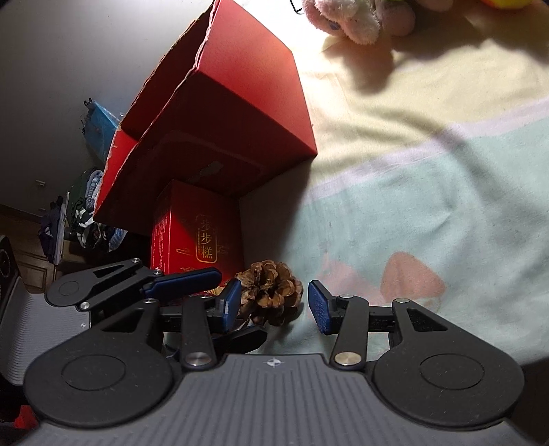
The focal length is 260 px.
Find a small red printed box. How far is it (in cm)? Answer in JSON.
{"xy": [195, 233], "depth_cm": 22.2}
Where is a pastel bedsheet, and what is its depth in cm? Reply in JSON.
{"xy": [428, 205], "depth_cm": 14.3}
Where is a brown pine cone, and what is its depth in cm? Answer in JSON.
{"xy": [270, 292], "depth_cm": 18.2}
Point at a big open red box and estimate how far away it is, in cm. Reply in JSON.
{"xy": [223, 120], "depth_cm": 17.3}
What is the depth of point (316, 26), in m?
0.221
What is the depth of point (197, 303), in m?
0.092
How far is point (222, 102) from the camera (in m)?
0.158
